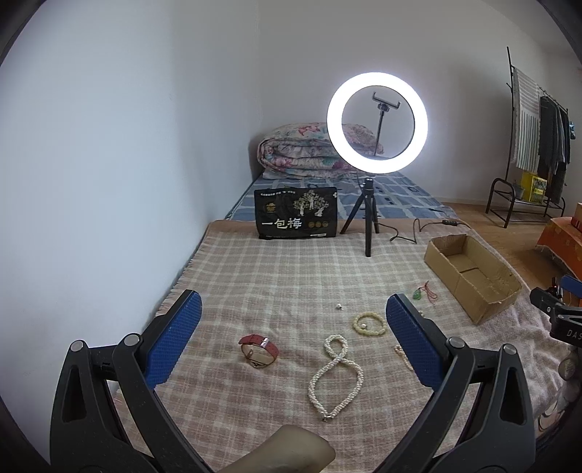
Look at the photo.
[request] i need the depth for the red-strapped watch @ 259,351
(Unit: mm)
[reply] 300 millimeters.
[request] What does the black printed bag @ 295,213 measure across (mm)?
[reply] 143 millimeters.
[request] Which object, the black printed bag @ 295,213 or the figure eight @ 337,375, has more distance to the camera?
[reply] The black printed bag.
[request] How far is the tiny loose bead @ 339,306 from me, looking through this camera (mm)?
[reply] 408 millimeters.
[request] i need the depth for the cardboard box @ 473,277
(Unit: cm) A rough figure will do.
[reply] 42 centimeters.
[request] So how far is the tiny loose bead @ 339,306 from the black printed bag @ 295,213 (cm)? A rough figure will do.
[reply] 30 centimeters.
